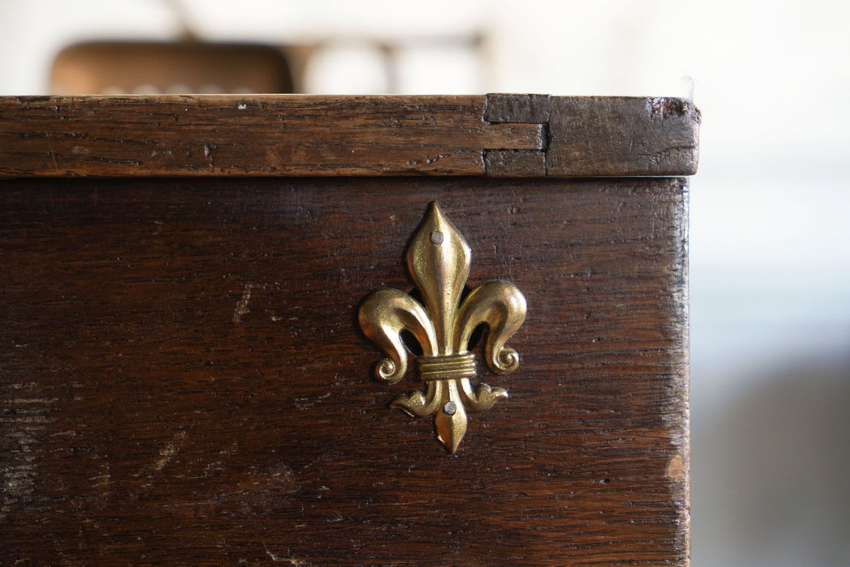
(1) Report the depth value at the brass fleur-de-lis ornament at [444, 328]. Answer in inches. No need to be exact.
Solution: ~8 inches
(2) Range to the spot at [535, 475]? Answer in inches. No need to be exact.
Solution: ~9 inches
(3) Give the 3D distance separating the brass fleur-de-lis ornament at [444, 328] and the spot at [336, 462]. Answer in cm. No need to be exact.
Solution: ~4 centimetres
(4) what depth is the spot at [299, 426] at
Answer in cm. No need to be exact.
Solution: ~22 centimetres
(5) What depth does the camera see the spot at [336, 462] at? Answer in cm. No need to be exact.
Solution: ~22 centimetres
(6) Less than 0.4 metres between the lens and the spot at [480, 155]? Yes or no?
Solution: Yes
